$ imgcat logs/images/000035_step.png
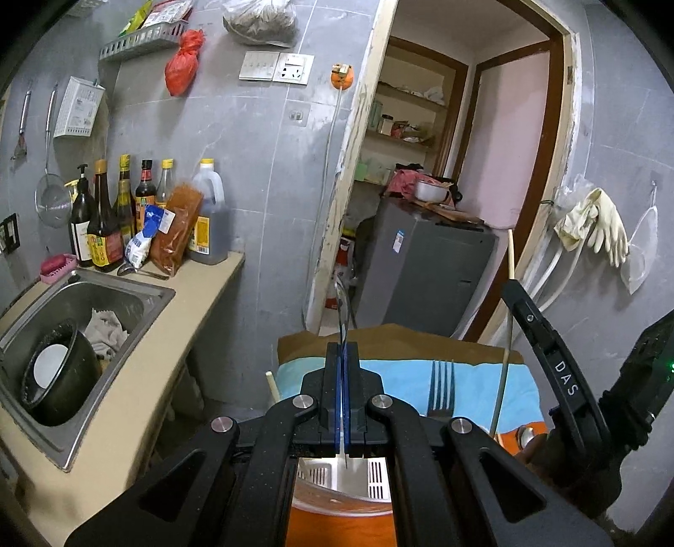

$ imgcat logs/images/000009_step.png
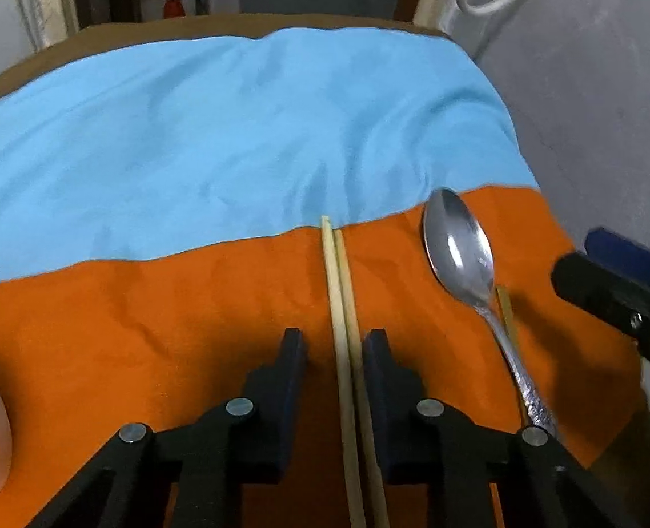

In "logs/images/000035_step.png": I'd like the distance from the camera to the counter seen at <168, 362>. The depth is 31.1 centimetres.
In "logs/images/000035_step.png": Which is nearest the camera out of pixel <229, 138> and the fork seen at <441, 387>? The fork seen at <441, 387> is nearer the lens.
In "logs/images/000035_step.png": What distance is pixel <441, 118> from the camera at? Somewhere near 157.1 centimetres.
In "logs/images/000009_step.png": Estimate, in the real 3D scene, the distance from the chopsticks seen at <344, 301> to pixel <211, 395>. Estimated: 5.9 centimetres.
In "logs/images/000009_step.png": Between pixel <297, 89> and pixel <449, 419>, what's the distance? ~17.5 centimetres
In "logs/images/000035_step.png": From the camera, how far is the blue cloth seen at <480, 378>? It's roughly 39.9 centimetres from the lens.
